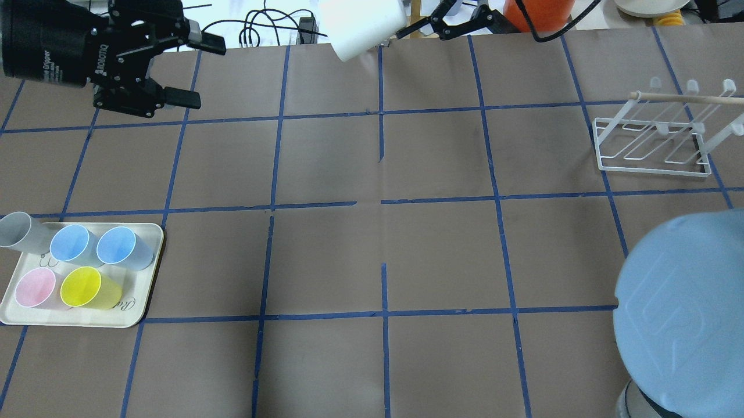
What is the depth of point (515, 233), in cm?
83.6
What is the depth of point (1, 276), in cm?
85.6
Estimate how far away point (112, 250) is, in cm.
81.8
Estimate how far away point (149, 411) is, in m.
0.737
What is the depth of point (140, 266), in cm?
83.3
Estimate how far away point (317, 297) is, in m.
0.803
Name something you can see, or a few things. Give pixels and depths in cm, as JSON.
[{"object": "blue cup near tray corner", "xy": [119, 245], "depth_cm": 83.1}]
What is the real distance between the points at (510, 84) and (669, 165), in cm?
38.8
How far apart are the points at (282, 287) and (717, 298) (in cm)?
72.4
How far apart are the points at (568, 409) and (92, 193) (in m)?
1.086
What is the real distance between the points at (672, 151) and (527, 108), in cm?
31.3
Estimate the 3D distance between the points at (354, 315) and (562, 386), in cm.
39.2
